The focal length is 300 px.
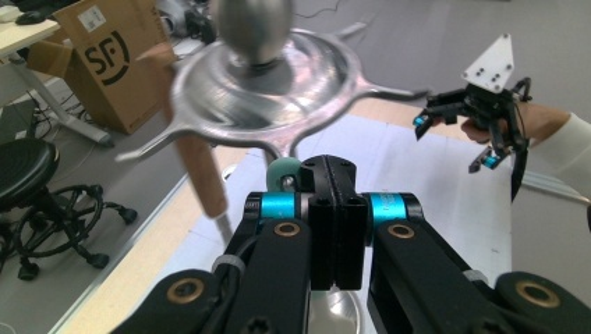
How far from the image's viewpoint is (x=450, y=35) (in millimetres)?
2100

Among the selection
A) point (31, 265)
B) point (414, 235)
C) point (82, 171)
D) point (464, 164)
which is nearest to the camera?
point (414, 235)

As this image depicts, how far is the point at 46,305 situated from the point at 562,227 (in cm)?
194.7

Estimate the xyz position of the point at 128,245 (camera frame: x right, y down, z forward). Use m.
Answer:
(-0.676, 0.327, 1.226)

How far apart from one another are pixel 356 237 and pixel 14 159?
4.245 feet

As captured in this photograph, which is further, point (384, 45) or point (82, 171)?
point (384, 45)

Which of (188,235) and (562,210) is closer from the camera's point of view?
(188,235)

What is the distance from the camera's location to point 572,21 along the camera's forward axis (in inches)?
83.87

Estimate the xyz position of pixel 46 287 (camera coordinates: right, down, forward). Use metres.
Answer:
(-0.934, 0.459, 1.128)

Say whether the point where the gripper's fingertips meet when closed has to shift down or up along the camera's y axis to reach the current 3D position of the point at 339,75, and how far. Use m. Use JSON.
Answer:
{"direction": "up", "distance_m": 0.044}

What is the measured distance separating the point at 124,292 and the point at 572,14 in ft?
10.327

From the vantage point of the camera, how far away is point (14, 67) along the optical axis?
1439 mm

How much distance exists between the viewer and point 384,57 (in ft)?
6.444

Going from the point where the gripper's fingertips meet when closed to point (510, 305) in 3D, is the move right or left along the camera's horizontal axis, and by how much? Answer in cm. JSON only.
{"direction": "right", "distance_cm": 2.8}

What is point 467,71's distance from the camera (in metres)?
0.416

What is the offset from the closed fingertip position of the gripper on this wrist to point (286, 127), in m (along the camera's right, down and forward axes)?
(-0.014, -0.021, 0.001)

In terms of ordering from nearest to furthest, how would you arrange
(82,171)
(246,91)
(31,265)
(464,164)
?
(246,91) < (464,164) < (31,265) < (82,171)

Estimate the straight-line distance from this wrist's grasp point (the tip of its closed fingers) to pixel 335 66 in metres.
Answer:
0.053

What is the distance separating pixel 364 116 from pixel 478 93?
306 millimetres

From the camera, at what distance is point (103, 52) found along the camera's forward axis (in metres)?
1.407

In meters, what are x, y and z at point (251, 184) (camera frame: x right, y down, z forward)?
(-0.083, 0.036, 0.589)

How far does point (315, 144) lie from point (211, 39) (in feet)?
6.356

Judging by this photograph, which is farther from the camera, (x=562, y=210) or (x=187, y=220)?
(x=562, y=210)

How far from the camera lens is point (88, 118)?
5.863ft

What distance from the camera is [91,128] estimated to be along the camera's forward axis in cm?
162.7

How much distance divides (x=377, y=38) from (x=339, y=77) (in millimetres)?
2268

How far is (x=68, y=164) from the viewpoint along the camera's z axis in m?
1.556
